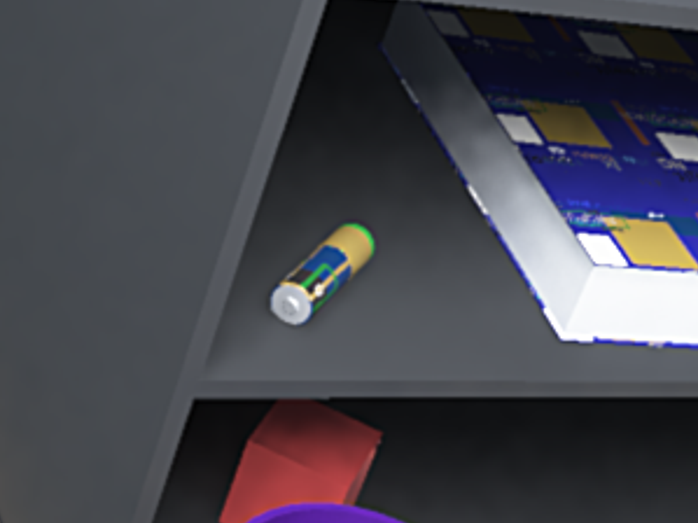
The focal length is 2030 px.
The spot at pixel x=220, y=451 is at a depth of 79 centimeters.
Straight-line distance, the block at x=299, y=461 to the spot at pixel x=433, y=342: 11 centimeters.
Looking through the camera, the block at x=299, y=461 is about 73 centimeters away.
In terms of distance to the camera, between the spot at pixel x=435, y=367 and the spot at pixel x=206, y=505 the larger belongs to the spot at pixel x=206, y=505.
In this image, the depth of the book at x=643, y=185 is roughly 71 centimeters.
